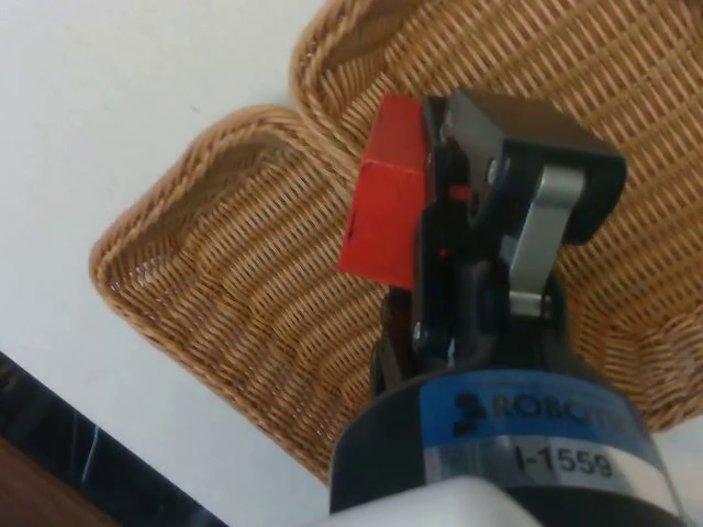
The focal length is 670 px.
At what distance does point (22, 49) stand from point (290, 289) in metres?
0.224

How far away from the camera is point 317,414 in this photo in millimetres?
502

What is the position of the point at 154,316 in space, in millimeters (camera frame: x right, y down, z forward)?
(-133, 28, 447)

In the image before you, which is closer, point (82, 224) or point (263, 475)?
point (82, 224)

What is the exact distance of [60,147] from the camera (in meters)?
0.451

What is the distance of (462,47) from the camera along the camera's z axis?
0.343 metres

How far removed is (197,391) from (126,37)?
29.3 centimetres

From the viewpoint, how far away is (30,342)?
577 mm

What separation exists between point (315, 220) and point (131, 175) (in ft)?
0.429

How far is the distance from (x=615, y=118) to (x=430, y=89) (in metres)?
0.097

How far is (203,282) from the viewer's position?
471 mm

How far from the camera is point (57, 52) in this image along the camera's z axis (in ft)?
1.344

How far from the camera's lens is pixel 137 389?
1.907ft

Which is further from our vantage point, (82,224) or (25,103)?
(82,224)

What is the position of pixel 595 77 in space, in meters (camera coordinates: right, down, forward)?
(0.121, -0.099, 0.337)

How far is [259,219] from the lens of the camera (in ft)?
1.434

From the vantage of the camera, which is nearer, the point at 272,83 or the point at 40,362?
the point at 272,83

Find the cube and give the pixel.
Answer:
(386, 202)
